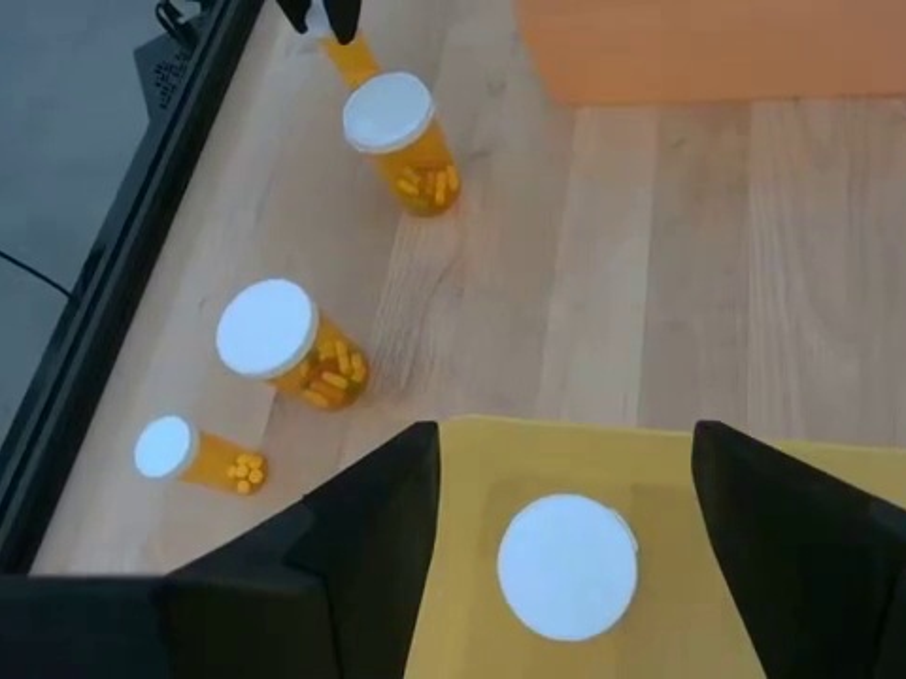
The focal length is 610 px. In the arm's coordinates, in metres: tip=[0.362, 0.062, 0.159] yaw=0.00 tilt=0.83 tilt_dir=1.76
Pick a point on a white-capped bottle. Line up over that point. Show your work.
White-capped bottle: at (569, 563)
Going straight down, the gripper lands at: (610, 536)
Offset right in the picture ≈ -0.014 m
Offset up in the picture ≈ -0.008 m
Picture right, in the arm's axes = (cos(yaw), sin(yaw)) = (cos(0.00), sin(0.00)) = (1.000, 0.000)
Picture up, in the arm's axes = (-sin(yaw), cos(yaw)) = (0.000, 1.000)
Move = offset right × picture right + offset up × picture up = -0.014 × (1.000, 0.000) + (-0.008) × (0.000, 1.000) = (-0.014, -0.008) m
New position = tip + move = (0.362, 0.062) + (-0.014, -0.008) = (0.348, 0.054) m
Distance to move = √((-0.014)² + (-0.008)²) = 0.016 m
Already lined up (within 0.02 m)? 0.016 < 0.02, so yes
